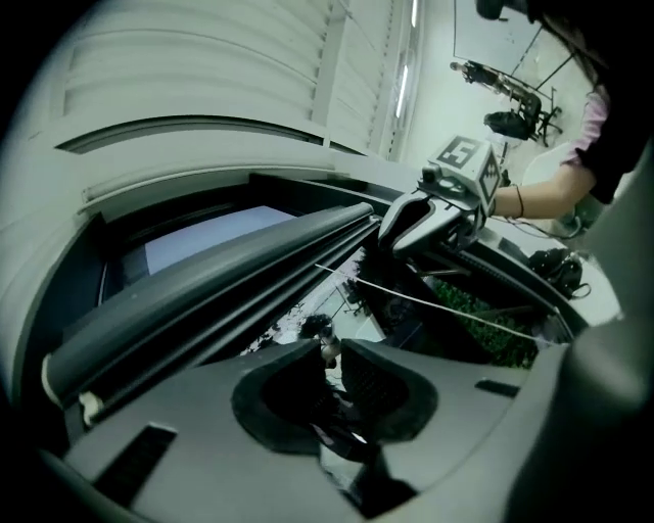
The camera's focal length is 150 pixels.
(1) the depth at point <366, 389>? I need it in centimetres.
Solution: roughly 7.5 centimetres
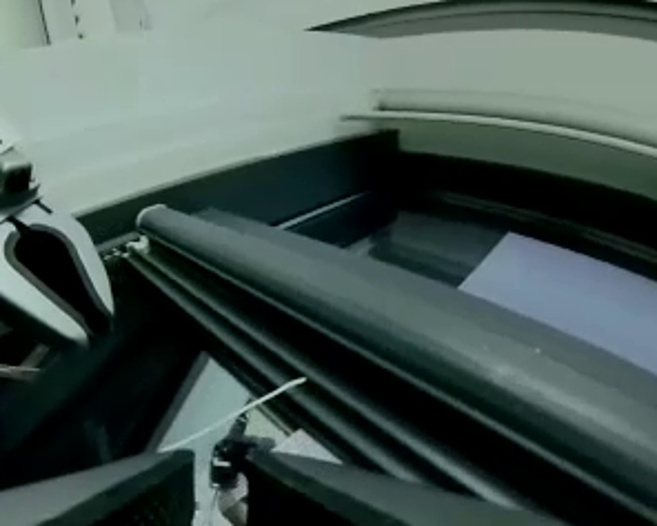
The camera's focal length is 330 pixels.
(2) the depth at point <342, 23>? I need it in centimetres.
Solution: roughly 98.2 centimetres
